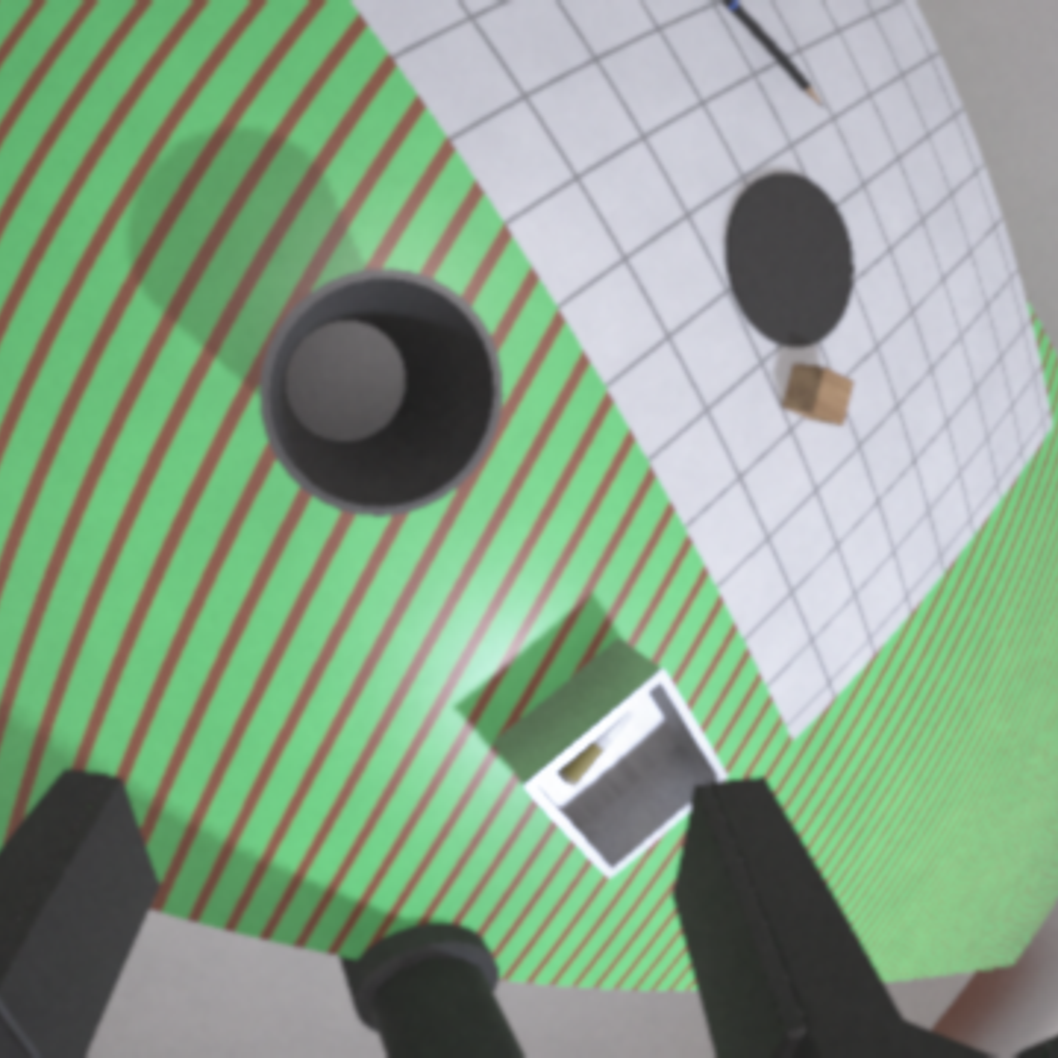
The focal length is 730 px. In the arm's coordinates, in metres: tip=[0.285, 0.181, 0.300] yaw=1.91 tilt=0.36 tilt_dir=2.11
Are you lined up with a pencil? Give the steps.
Pencil: at (771, 48)
Where the gripper would land: (263, 488)
Gap right in the image: about 0.259 m
Gap up in the image: about 0.224 m
Image right, in the arm's axes = (cos(yaw), sin(yaw)) = (cos(1.91), sin(1.91)) = (-0.333, 0.943)
Image up, in the arm's axes = (-sin(yaw), cos(yaw)) = (-0.943, -0.333)
Move = gap right * image right + gap up * image up = 0.259 * (-0.333, 0.943) + 0.224 * (-0.943, -0.333) = (-0.297, 0.170) m
Goal = tip + move = (0.285, 0.181) + (-0.297, 0.170) = (-0.012, 0.351) m
Distance to move = sqrt((-0.297)^2 + 0.170^2) = 0.342 m
Lined up (within 0.02 m)? 0.342 >= 0.02, so no
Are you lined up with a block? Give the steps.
Block: at (818, 392)
Where the gripper would land: (263, 488)
Gap right in the image: about 0.271 m
Gap up in the image: about 0.036 m
Image right, in the arm's axes = (cos(yaw), sin(yaw)) = (cos(1.91), sin(1.91)) = (-0.333, 0.943)
Image up, in the arm's axes = (-sin(yaw), cos(yaw)) = (-0.943, -0.333)
Move = gap right * image right + gap up * image up = 0.271 * (-0.333, 0.943) + 0.036 * (-0.943, -0.333) = (-0.124, 0.244) m
Goal = tip + move = (0.285, 0.181) + (-0.124, 0.244) = (0.161, 0.425) m
Distance to move = sqrt((-0.124)^2 + 0.244^2) = 0.274 m
Lined up (within 0.02 m)? 0.274 >= 0.02, so no
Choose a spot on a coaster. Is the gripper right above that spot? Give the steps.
Coaster: at (789, 260)
Where the gripper would land: (263, 488)
Gap right in the image: about 0.268 m
Gap up in the image: about 0.105 m
Image right, in the arm's axes = (cos(yaw), sin(yaw)) = (cos(1.91), sin(1.91)) = (-0.333, 0.943)
Image up, in the arm's axes = (-sin(yaw), cos(yaw)) = (-0.943, -0.333)
Move = gap right * image right + gap up * image up = 0.268 * (-0.333, 0.943) + 0.105 * (-0.943, -0.333) = (-0.188, 0.218) m
Goal = tip + move = (0.285, 0.181) + (-0.188, 0.218) = (0.097, 0.399) m
Distance to move = sqrt((-0.188)^2 + 0.218^2) = 0.288 m
Lined up (within 0.02 m)? 0.288 >= 0.02, so no
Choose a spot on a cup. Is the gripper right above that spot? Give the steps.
Cup: at (380, 392)
Where the gripper would land: (263, 488)
Gap right in the image: about 0.050 m
Gap up in the image: about 0.036 m
Image right, in the arm's axes = (cos(yaw), sin(yaw)) = (cos(1.91), sin(1.91)) = (-0.333, 0.943)
Image up, in the arm's axes = (-sin(yaw), cos(yaw)) = (-0.943, -0.333)
Move = gap right * image right + gap up * image up = 0.050 * (-0.333, 0.943) + 0.036 * (-0.943, -0.333) = (-0.051, 0.035) m
Goal = tip + move = (0.285, 0.181) + (-0.051, 0.035) = (0.234, 0.216) m
Distance to move = sqrt((-0.051)^2 + 0.035^2) = 0.062 m
Lined up (within 0.02 m)? 0.062 >= 0.02, so no
